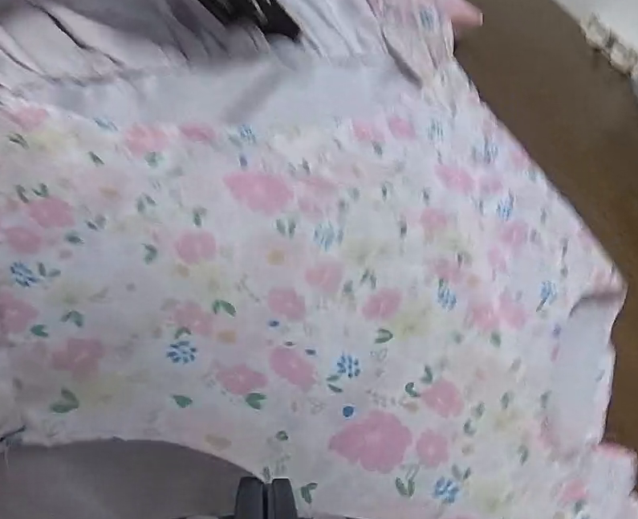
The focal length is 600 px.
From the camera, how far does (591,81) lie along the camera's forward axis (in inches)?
21.11

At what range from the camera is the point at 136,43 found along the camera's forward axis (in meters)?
0.307

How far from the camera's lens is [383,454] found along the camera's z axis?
200mm

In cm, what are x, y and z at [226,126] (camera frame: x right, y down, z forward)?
(-4.3, -6.5, 28.2)

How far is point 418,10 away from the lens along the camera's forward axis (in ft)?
1.279

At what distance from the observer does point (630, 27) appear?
0.627 metres

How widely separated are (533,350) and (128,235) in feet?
0.595

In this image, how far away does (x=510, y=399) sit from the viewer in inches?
9.22

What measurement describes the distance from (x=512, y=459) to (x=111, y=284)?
167mm

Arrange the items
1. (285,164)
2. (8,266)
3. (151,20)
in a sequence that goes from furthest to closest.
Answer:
(151,20) → (285,164) → (8,266)

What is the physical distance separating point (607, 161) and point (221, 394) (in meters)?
0.374

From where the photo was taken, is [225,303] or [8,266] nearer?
[8,266]

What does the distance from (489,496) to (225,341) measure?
0.113 metres

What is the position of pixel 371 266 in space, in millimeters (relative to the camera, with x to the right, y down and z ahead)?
(23, 3, 257)

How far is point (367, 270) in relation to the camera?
0.254 m

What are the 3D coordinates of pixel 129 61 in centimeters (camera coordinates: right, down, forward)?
(-9.8, -10.8, 29.7)

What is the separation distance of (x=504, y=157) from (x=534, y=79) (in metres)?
0.168

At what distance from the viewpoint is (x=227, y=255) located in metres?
0.234

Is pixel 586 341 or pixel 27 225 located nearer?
pixel 27 225

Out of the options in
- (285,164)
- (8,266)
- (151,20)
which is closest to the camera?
(8,266)

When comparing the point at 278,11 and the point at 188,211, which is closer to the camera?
the point at 188,211

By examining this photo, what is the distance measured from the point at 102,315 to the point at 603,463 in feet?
0.709

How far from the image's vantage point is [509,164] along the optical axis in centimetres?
35.0
